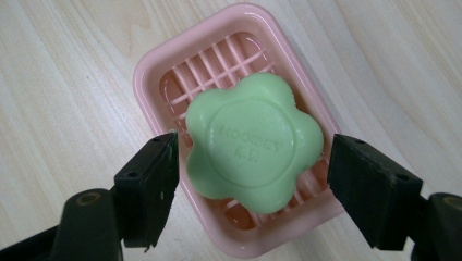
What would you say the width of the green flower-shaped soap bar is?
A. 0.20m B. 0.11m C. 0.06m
C
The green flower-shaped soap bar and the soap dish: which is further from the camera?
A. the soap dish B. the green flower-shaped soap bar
A
